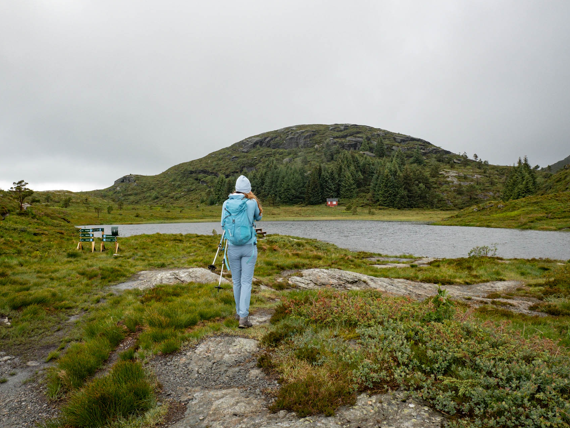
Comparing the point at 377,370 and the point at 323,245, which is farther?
the point at 323,245

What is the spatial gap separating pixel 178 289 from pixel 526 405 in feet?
33.8

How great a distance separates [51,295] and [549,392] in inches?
534

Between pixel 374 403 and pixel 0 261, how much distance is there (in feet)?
63.3

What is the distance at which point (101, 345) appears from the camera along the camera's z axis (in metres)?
6.30

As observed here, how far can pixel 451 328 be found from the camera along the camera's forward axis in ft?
17.9

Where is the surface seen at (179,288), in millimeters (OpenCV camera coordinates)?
(-4215, 3005, 10928)

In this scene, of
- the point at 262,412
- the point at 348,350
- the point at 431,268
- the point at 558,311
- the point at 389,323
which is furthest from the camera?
the point at 431,268

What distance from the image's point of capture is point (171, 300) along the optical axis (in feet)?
31.0

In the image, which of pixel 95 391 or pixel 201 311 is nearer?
pixel 95 391

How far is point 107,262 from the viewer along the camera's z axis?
16.2 m

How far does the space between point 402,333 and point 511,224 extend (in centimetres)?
7994

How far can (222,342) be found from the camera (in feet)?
21.3

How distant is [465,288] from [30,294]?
2092cm

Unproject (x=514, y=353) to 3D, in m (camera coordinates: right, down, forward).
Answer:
(3.55, 2.17, 4.48)

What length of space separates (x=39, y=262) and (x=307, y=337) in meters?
17.1

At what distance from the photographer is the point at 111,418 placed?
13.3 feet

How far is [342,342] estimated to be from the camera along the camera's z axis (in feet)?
18.9

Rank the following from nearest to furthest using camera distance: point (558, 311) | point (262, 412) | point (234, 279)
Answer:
point (262, 412)
point (234, 279)
point (558, 311)

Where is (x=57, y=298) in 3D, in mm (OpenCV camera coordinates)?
(-8473, 3154, 9965)

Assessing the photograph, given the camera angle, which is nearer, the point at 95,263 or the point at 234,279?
the point at 234,279

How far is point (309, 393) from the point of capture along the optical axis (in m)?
4.12

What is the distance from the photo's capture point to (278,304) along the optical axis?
888 centimetres
